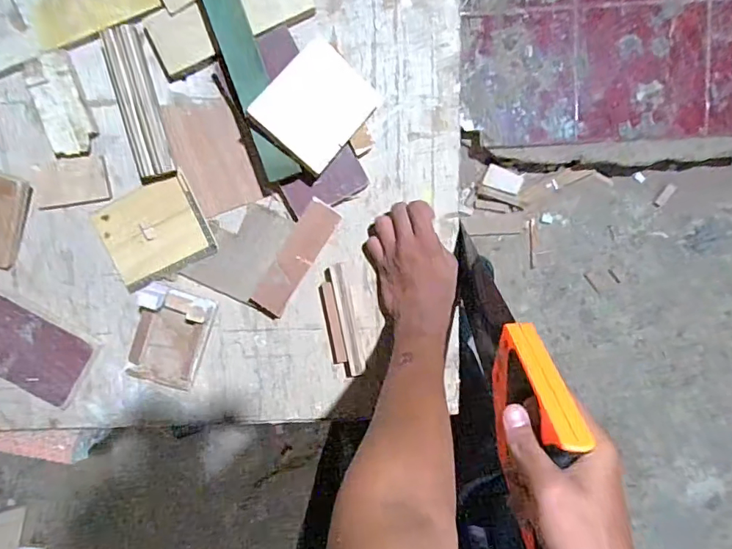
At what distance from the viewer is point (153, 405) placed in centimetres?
58.8

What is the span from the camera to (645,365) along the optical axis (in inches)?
50.69

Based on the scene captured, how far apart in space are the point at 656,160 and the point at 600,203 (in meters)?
0.159

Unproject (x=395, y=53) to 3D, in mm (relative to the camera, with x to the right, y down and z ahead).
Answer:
(33, -248, 530)

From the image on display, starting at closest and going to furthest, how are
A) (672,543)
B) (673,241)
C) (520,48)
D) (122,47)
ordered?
(122,47) < (520,48) < (673,241) < (672,543)

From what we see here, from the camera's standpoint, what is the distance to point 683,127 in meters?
1.120

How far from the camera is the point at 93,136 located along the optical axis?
1.737 ft

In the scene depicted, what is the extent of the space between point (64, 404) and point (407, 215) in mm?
464

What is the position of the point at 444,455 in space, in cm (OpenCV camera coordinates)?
(5.7, 13.1, 34.2)

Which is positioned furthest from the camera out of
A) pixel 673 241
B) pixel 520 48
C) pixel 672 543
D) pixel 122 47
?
pixel 672 543

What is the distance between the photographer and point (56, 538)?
1441mm

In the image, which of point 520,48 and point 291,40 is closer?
point 291,40

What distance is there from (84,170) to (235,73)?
0.211 m

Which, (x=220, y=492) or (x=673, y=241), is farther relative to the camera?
(x=220, y=492)

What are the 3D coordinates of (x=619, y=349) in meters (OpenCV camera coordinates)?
(0.687, 0.204, 1.278)

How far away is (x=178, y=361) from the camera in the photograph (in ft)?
1.822

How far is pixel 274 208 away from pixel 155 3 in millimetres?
248

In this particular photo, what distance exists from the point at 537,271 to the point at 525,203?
18.8 cm

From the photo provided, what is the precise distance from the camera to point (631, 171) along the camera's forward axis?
1189mm

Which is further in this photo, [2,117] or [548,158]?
[548,158]

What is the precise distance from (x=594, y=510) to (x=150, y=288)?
1.537 ft

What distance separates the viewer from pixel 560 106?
1.107m

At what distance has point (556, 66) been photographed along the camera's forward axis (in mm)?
1101
